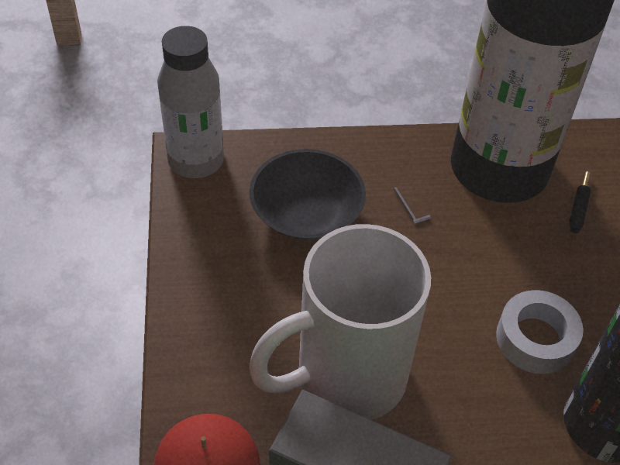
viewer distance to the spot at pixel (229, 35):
1934mm.
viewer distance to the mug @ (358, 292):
572mm.
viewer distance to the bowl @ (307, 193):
672mm.
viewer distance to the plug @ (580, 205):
666mm.
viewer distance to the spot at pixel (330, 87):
1846mm.
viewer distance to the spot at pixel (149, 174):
1689mm.
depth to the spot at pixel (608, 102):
1846mm.
